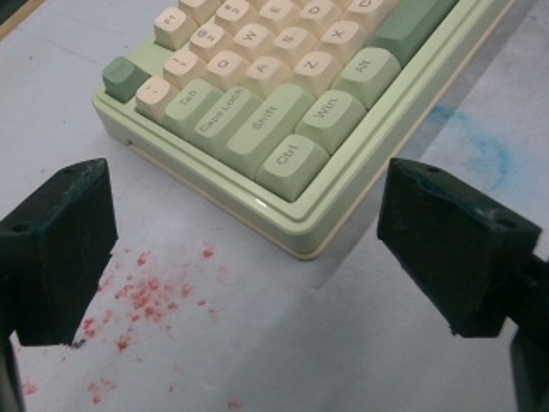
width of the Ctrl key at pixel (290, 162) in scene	1.7 cm
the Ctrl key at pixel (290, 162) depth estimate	13.0 cm
